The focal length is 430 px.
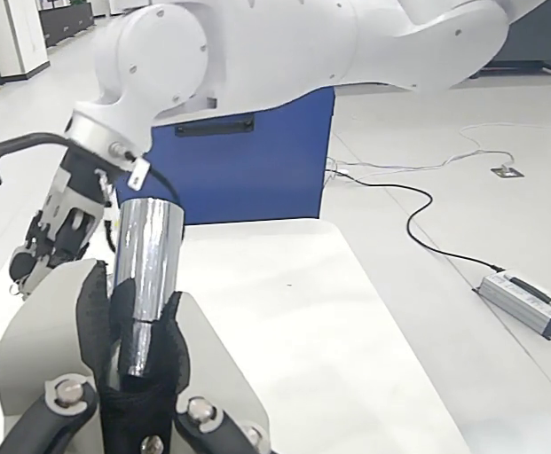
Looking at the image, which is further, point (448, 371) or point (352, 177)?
point (352, 177)

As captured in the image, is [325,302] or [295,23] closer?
[295,23]

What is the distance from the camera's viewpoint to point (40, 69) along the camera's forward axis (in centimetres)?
612.0

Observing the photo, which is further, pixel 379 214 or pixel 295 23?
pixel 379 214

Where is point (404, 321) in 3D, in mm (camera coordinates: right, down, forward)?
(425, 321, 1574)

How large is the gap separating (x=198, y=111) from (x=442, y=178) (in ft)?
8.057

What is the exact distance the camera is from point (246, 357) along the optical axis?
0.508m

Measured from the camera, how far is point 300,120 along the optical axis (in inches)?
32.14

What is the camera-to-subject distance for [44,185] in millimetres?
2569

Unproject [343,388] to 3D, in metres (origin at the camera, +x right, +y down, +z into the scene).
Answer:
(0.076, 0.175, 0.480)

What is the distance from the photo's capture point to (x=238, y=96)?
397 mm

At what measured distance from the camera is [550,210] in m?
2.363

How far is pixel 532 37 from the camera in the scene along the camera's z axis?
4.692 m

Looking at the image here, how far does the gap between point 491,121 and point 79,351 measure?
386.9cm

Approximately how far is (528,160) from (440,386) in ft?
6.613

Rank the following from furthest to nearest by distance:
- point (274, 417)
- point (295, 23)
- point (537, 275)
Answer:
1. point (537, 275)
2. point (274, 417)
3. point (295, 23)

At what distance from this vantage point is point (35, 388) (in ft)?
0.278

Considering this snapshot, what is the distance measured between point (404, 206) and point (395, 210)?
0.197 feet

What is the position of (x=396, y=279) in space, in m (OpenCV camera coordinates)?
(0.448, 0.207, 1.803)

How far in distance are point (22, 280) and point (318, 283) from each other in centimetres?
42.0

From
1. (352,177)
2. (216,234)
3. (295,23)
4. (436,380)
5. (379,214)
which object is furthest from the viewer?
(352,177)

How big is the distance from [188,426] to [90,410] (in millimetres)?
22

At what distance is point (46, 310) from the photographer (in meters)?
0.098
